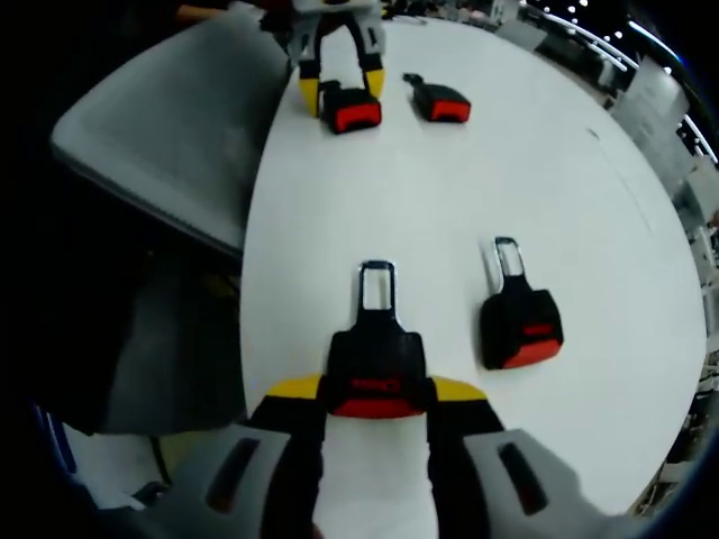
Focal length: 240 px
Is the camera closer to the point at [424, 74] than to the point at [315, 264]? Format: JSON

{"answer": false}

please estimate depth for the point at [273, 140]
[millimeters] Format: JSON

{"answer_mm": 206}

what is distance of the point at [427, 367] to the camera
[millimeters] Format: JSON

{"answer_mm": 129}

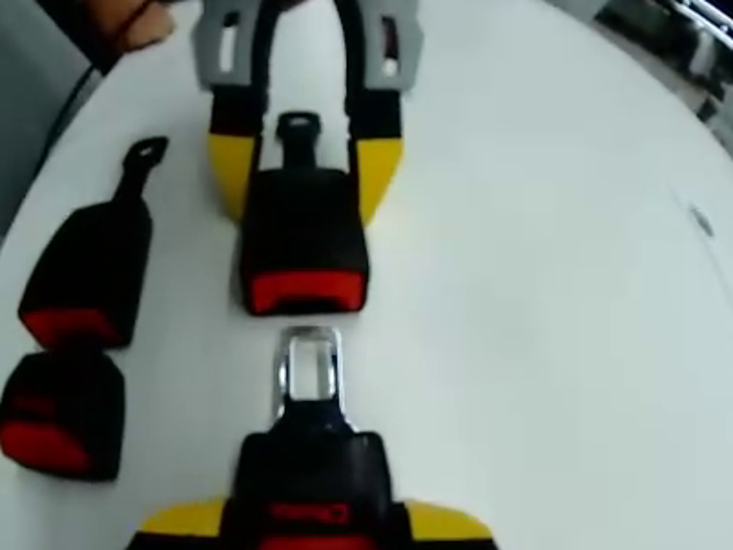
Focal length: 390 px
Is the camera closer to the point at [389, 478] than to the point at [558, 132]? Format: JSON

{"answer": true}

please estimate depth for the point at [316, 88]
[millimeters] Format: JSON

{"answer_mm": 284}

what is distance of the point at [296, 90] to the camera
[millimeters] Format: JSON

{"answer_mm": 280}

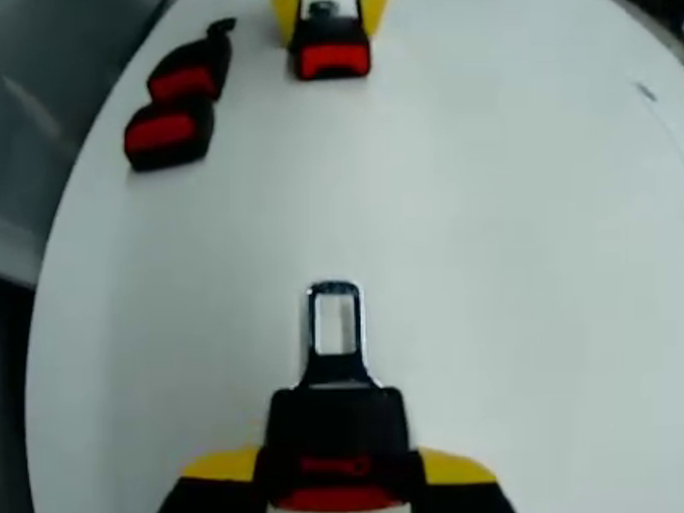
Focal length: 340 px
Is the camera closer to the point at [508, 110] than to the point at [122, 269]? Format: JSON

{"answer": false}

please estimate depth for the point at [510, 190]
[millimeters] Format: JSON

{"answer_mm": 177}

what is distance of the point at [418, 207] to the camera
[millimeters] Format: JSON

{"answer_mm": 168}

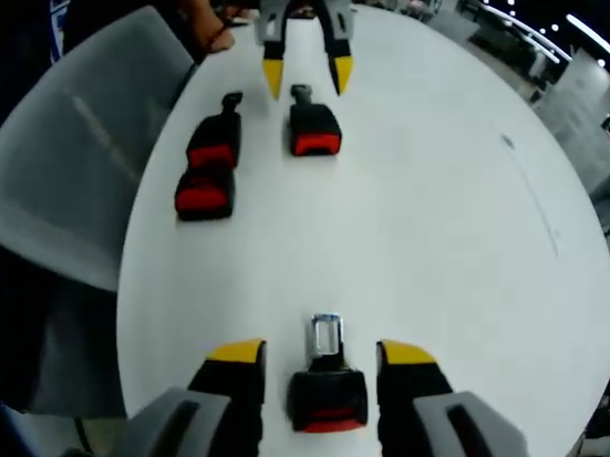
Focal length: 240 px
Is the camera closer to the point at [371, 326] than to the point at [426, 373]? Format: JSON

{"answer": false}

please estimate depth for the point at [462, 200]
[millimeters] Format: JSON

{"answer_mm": 226}

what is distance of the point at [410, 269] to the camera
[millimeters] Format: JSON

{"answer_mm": 184}

